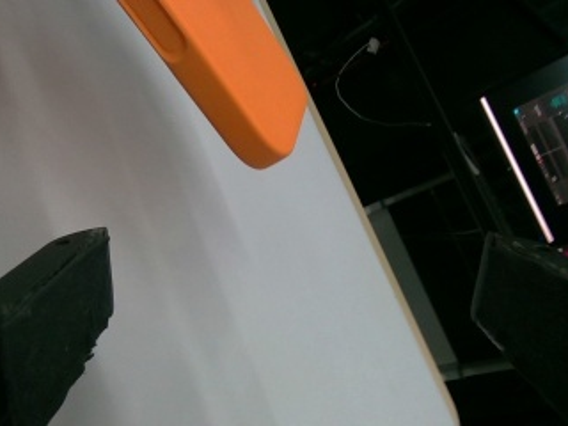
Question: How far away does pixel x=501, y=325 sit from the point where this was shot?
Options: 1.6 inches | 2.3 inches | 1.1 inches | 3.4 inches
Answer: 3.4 inches

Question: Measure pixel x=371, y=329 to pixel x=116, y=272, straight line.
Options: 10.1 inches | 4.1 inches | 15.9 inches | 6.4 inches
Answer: 10.1 inches

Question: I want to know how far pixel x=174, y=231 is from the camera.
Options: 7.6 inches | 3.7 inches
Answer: 7.6 inches

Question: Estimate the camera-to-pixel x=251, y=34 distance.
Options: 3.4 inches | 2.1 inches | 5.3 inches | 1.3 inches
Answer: 5.3 inches

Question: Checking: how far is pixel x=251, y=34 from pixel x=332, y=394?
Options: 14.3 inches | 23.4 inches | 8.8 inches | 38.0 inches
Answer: 8.8 inches

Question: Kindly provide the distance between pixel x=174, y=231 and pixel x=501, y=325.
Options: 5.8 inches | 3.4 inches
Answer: 5.8 inches

